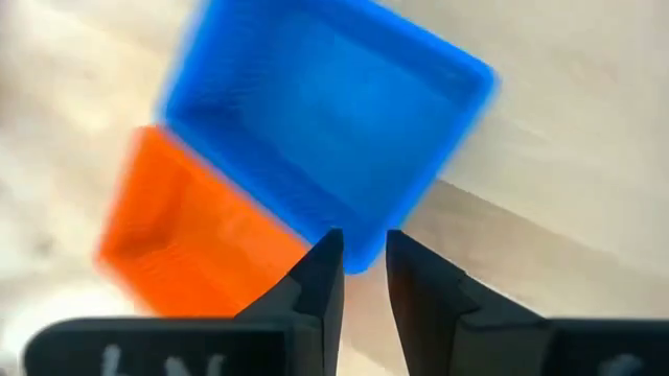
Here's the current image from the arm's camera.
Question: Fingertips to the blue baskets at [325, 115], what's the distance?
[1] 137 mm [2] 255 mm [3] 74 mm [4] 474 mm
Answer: [1] 137 mm

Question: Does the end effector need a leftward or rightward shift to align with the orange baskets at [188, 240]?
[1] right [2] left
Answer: [2] left

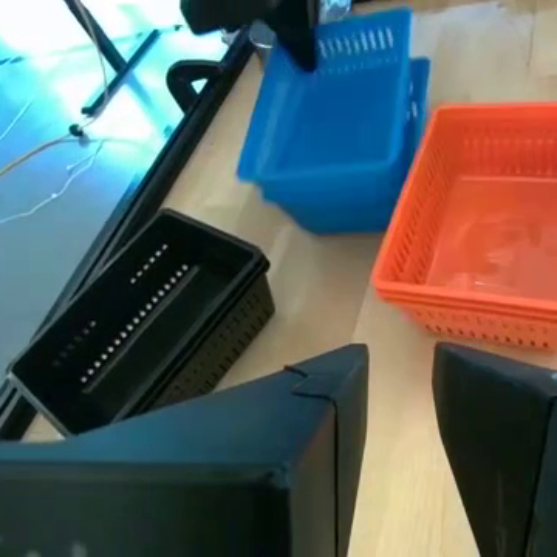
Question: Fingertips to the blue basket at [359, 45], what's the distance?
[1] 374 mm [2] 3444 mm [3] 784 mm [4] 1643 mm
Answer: [1] 374 mm

